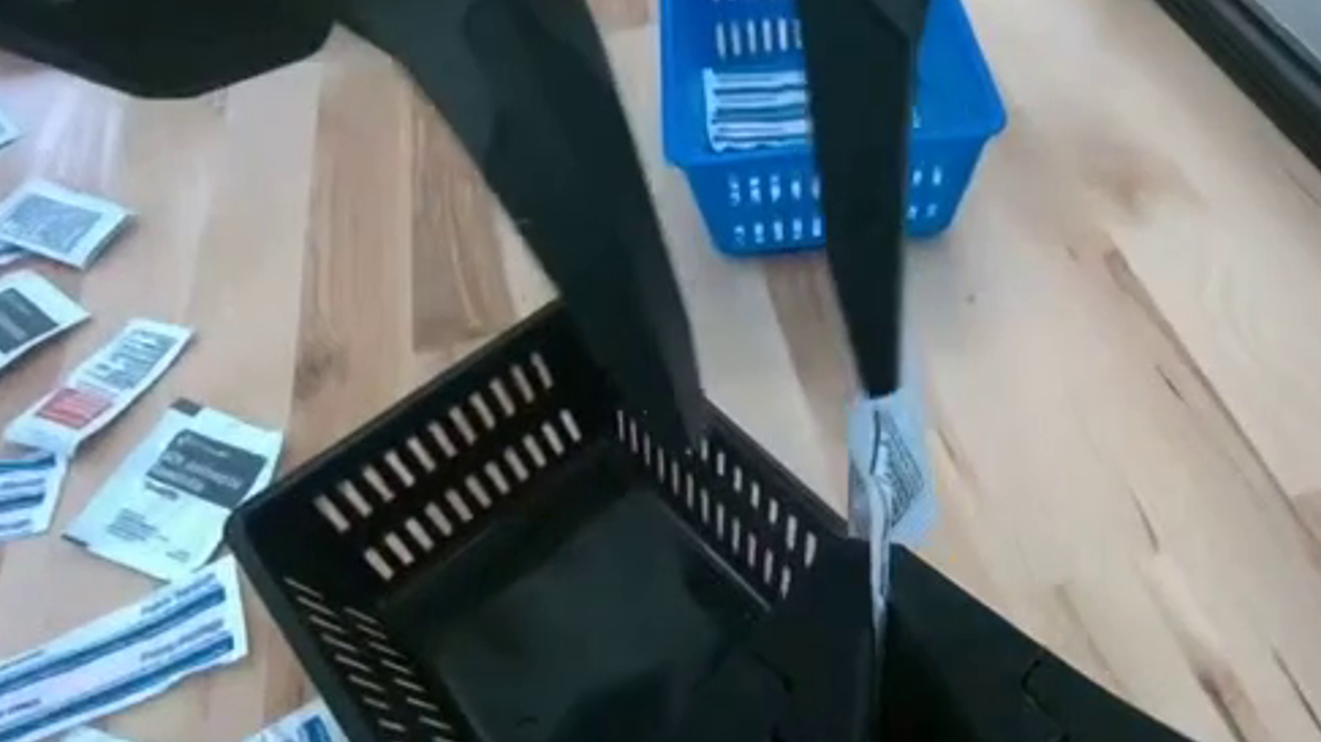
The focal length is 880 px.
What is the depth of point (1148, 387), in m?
0.29
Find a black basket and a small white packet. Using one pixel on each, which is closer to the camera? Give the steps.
Black basket: pixel (515, 566), depth ~ 26.8 cm
Small white packet: pixel (126, 365), depth ~ 32.5 cm
Compare the depths: 26.8 < 32.5
Answer: black basket
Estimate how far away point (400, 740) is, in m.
0.19
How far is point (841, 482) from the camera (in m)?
0.28
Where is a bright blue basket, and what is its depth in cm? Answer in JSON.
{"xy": [732, 25], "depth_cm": 39.6}
